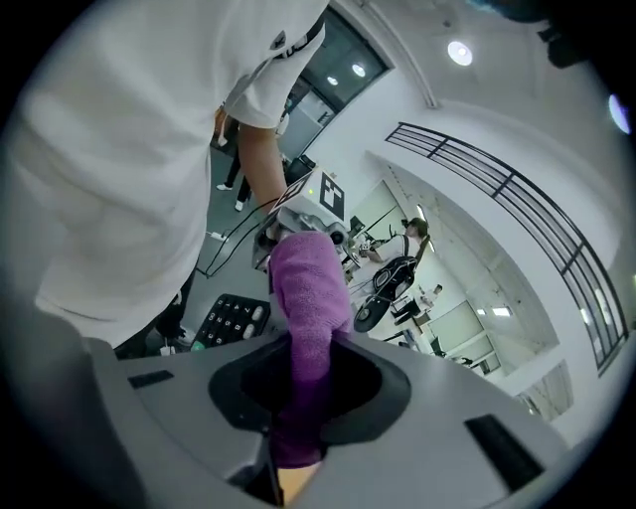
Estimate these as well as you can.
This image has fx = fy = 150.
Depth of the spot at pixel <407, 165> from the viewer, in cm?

Its depth is about 241.1 centimetres.

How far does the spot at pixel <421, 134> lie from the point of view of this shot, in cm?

It's roughly 238.6 centimetres from the lens.

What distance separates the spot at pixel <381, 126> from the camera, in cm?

295.7 centimetres from the camera.

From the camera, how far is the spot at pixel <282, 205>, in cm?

Roughly 15.8 centimetres.

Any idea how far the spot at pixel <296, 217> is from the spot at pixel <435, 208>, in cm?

Approximately 436.5 centimetres.

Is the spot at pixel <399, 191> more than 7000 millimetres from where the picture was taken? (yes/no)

no

